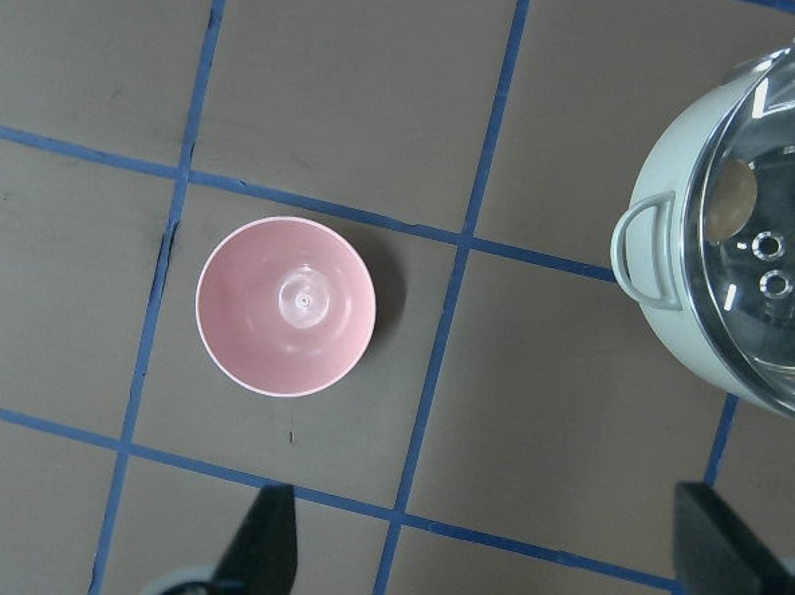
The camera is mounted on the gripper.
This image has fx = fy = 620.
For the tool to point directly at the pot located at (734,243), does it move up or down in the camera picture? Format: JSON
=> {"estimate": "up"}
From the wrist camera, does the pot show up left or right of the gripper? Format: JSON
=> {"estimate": "right"}
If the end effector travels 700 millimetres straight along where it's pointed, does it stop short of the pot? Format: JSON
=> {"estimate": false}
